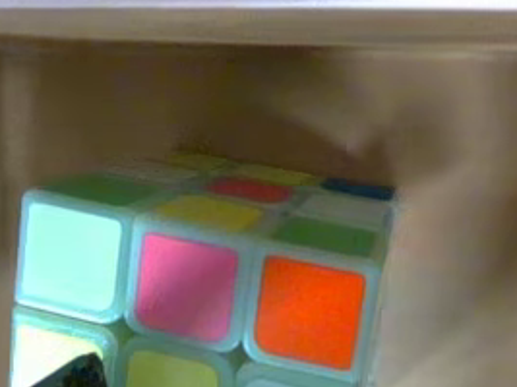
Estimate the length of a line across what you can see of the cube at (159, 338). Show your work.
True span: about 6.0 cm
Endpoints: (12, 338), (374, 338)
Span in the image = 374 - 12 = 362 px
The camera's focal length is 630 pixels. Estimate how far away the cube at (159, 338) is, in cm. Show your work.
Distance from the camera = focal length * true span / span in the image = 630 * 6.0 / 362 = 10.4 cm
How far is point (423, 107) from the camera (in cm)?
14.1
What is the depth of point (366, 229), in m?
0.112
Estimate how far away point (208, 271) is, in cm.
9.9
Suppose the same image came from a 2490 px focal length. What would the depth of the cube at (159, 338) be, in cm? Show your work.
Distance from the camera = focal length * true span / span in the image = 2490 * 6.0 / 362 = 41.3 cm
